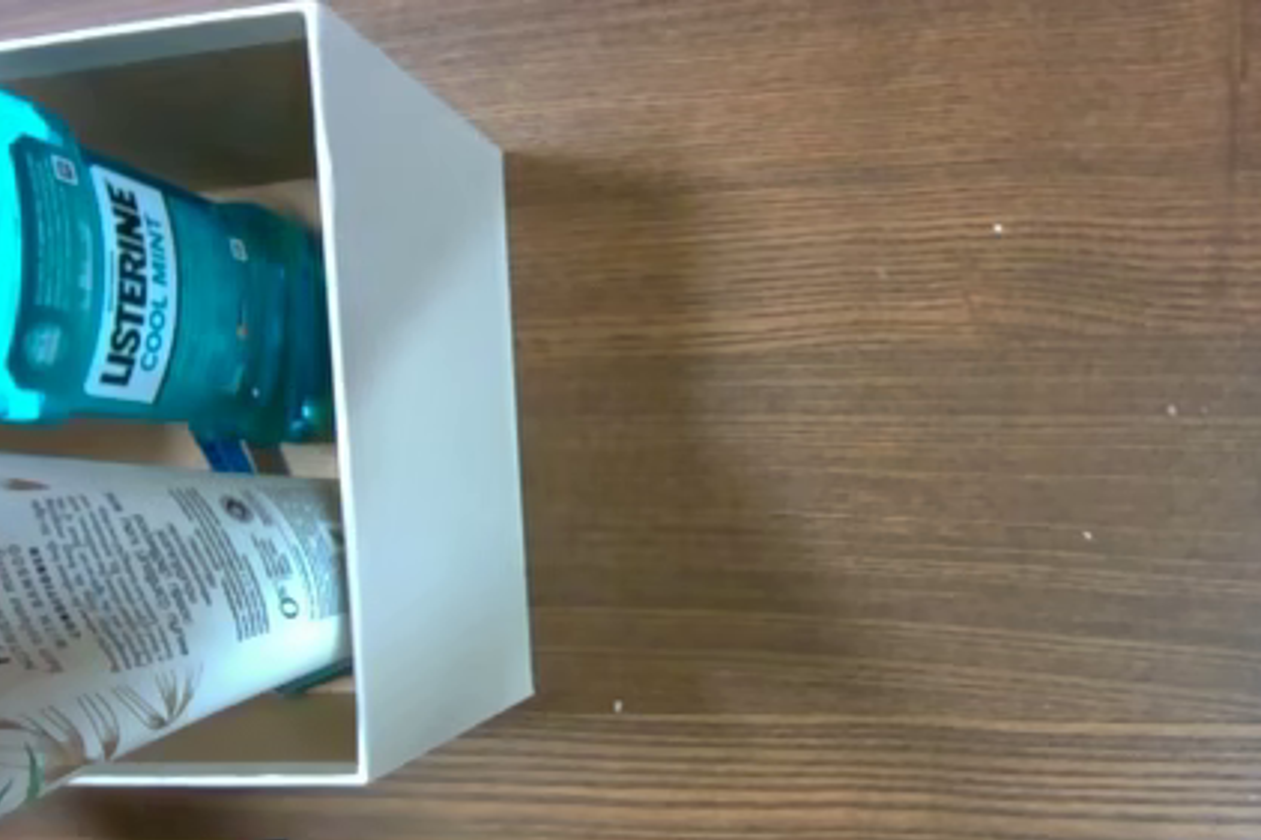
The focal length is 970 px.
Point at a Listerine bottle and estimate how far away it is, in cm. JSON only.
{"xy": [40, 288], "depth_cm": 21.8}
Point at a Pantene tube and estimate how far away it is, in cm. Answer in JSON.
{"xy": [61, 602], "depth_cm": 17.4}
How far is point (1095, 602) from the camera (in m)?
0.30
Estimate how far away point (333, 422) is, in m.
0.34
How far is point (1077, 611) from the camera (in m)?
0.30
